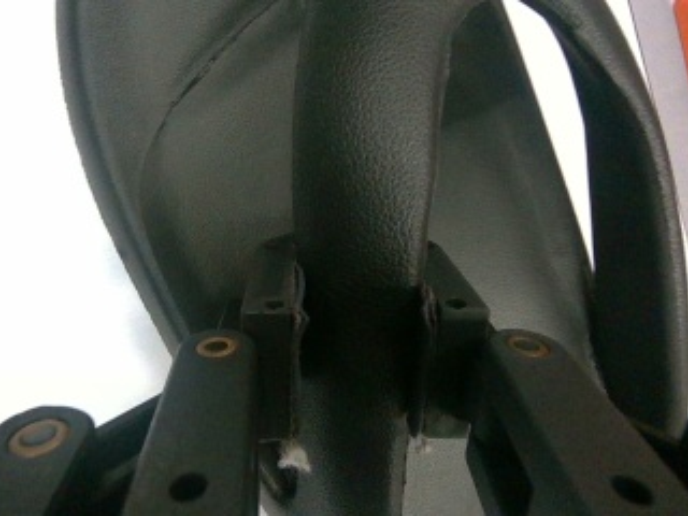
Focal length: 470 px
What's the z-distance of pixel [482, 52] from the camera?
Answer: It's about 10.6 cm away.
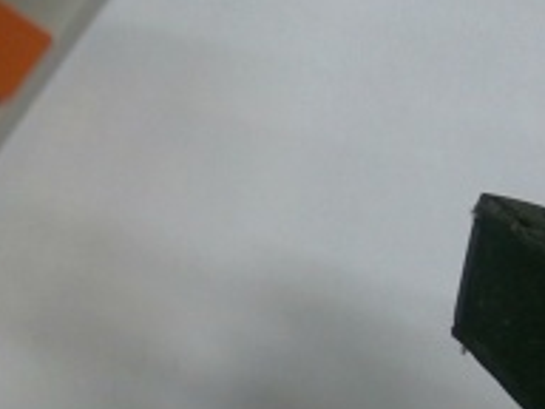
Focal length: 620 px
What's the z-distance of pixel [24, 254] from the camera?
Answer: It's about 18.6 cm away.
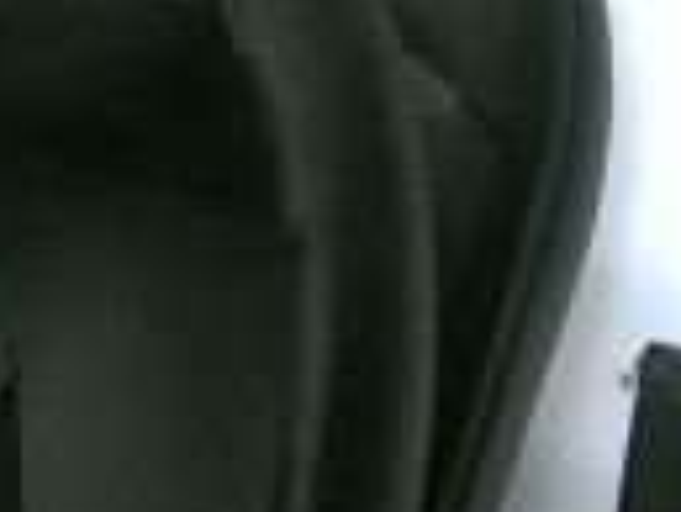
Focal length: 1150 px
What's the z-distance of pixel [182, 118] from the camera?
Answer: It's about 17.9 cm away.
